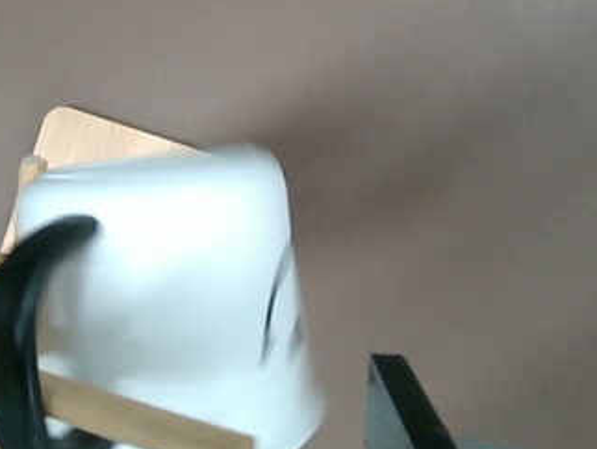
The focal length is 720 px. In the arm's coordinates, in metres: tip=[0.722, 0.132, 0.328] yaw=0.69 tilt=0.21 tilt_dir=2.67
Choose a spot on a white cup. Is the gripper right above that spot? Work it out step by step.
White cup: at (169, 312)
Going straight down, the gripper lands at: (176, 359)
Offset right in the image ≈ -0.002 m
Offset up in the image ≈ 0.012 m
Image right, in the arm's axes = (cos(yaw), sin(yaw)) = (cos(0.69), sin(0.69)) = (0.771, 0.637)
Image up, in the arm's axes = (-sin(yaw), cos(yaw)) = (-0.637, 0.771)
Move = offset right × image right + offset up × image up = -0.002 × (0.771, 0.637) + 0.012 × (-0.637, 0.771) = (-0.009, 0.008) m
New position = tip + move = (0.722, 0.132) + (-0.009, 0.008) = (0.713, 0.140) m
Distance to move = √((-0.009)² + 0.008²) = 0.012 m
Lined up (within 0.02 m)? 0.012 < 0.02, so yes
